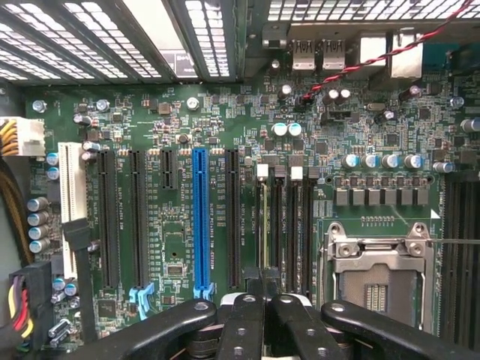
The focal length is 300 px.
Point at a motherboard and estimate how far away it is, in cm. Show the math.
Pixel: (199, 184)
Edge pixels: (48, 216), (443, 198)
Apparent span = √((443 - 48)² + (216 - 198)²) = 395 px
Physical span ≈ 26.9 cm
Distance = focal length · physical span / apparent span = 300 · 26.9 / 395 = 20.4 cm
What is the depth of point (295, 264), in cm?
19.9
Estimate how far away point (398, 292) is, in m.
0.199
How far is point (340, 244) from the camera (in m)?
0.196
